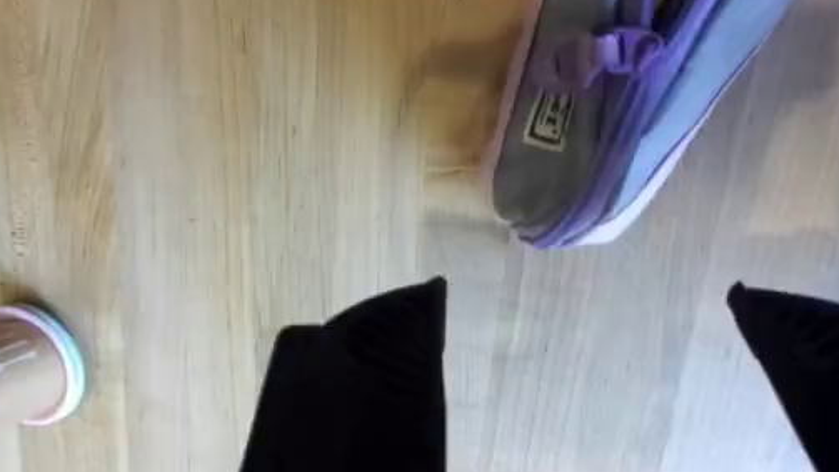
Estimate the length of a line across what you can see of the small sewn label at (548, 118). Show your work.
Actual size ≈ 1.9 cm
Edge pixels: (542, 147), (555, 93)
Size in the image = √((555 - 542)² + (147 - 93)²) = 56 px
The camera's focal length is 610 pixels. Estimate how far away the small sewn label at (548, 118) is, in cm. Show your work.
Distance from the camera = focal length × actual size / size in the image = 610 × 1.9 / 56 = 20.7 cm
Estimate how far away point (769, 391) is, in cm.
28.6
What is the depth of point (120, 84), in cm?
33.5
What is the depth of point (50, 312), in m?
0.39
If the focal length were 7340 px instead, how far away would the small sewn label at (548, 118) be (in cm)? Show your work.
Distance from the camera = focal length × actual size / size in the image = 7340 × 1.9 / 56 = 249.0 cm
